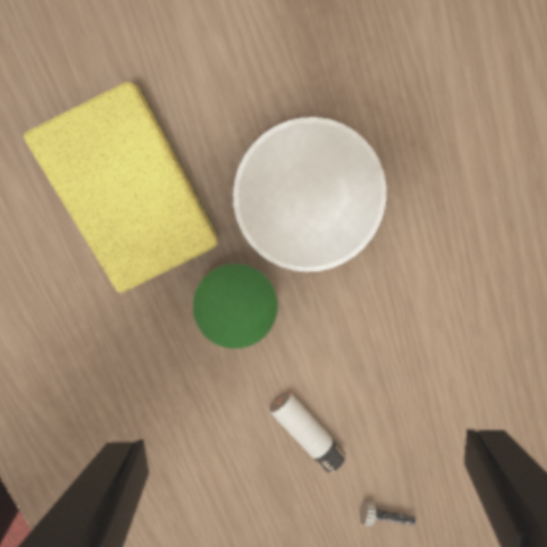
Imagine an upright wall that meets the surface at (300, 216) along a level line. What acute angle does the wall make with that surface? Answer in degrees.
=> 90°
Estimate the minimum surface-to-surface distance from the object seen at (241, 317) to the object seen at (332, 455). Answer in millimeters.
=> 58 millimetres
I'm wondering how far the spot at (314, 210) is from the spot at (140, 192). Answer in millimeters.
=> 116 millimetres
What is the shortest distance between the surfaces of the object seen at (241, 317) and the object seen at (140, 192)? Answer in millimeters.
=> 13 millimetres
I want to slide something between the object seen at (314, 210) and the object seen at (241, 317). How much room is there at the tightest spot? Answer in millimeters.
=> 9 millimetres
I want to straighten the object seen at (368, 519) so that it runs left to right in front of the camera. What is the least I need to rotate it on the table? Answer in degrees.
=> 15°
